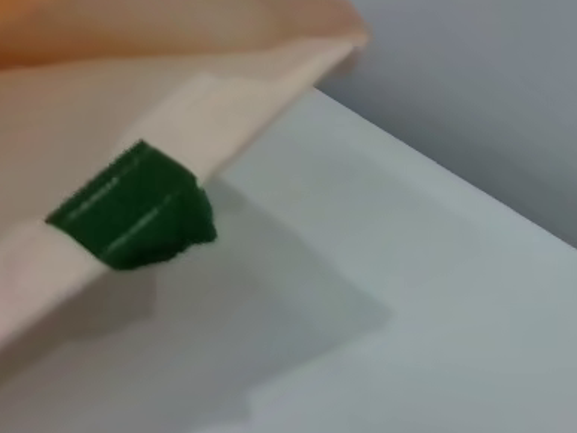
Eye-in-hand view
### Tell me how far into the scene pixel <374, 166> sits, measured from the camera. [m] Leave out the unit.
0.400

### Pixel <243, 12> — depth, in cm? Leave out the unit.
29.4

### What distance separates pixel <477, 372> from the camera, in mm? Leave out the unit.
304

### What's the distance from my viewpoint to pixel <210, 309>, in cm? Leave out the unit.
31.8

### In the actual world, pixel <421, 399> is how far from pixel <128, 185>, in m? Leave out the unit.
0.115

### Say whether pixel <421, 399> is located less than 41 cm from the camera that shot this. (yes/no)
Yes

